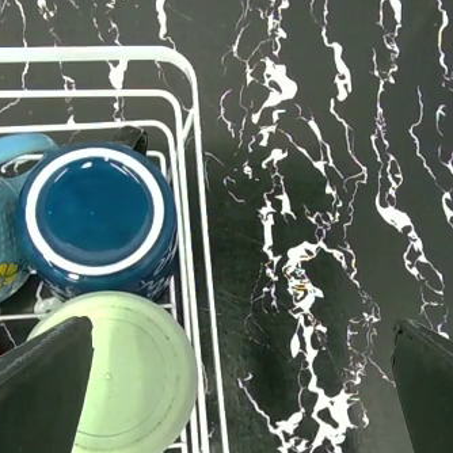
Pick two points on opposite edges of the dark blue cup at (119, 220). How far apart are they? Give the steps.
True size ≈ 8.1 cm
Edges: (16, 219), (176, 221)
Apparent size = sqrt((176 - 16)^2 + (221 - 219)^2) = 160 px
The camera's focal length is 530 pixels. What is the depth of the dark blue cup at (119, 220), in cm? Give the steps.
Distance = focal length * true size / apparent size = 530 * 8.1 / 160 = 26.8 cm
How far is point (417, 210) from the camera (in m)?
0.41
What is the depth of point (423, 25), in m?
0.45
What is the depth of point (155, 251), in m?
0.28
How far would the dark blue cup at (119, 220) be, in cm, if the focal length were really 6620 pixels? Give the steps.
Distance = focal length * true size / apparent size = 6620 * 8.1 / 160 = 335.1 cm
